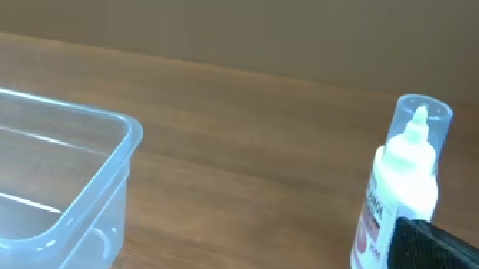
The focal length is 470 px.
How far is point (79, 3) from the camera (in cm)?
68.1
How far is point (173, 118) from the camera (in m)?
0.518
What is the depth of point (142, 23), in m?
0.665
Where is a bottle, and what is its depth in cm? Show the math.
Location: (402, 193)
Opposite edges: (366, 193), (433, 210)
Span in pixels = √((433 − 366)² + (210 − 193)²) = 69 px
Real span ≈ 4.0 cm
Distance from the camera = focal length × real span / span in pixels = 470 × 4.0 / 69 = 27.2 cm
